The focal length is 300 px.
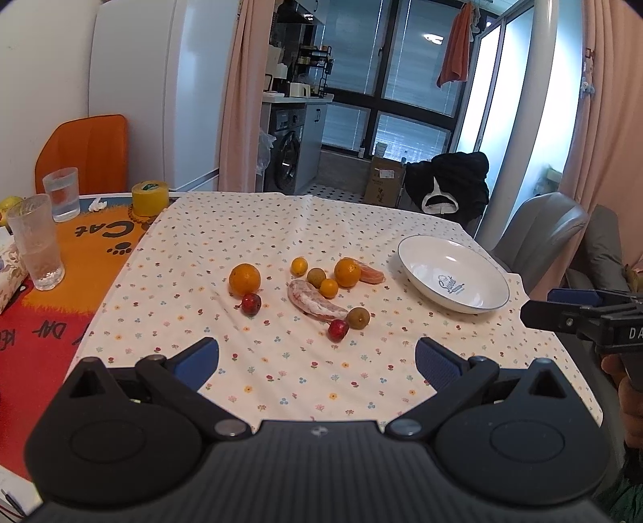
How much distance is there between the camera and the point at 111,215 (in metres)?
0.500

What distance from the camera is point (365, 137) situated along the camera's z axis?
2766 mm

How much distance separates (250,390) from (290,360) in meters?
0.058

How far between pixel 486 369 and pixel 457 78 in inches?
91.40

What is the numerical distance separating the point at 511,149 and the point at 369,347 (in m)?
1.386

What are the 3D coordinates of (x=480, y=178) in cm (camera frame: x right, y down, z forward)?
(79.9, -45.0, 127.8)

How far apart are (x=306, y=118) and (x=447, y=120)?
1387 millimetres

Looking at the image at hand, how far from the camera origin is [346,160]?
282.9cm

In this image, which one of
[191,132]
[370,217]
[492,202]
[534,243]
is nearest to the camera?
[370,217]

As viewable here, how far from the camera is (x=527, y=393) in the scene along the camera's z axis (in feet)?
0.203

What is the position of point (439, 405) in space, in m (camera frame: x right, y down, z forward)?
(0.030, 0.034, 0.065)

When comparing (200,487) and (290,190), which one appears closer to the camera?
(200,487)

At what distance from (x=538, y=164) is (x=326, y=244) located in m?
1.311

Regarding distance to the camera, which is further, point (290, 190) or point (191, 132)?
point (290, 190)

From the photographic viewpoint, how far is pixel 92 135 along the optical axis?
2.648ft

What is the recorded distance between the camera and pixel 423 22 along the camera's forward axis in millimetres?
1993

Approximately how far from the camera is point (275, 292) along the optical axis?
390 mm

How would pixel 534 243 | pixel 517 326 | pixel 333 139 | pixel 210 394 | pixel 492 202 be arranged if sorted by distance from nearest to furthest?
pixel 210 394
pixel 517 326
pixel 534 243
pixel 492 202
pixel 333 139

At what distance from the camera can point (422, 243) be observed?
522 millimetres

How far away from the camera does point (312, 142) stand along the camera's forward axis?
2.501 m

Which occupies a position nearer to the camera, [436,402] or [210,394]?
[436,402]

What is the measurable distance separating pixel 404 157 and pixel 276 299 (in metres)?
2.819

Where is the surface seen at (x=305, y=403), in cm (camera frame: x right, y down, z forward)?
(-1.3, 12.8, 26.4)
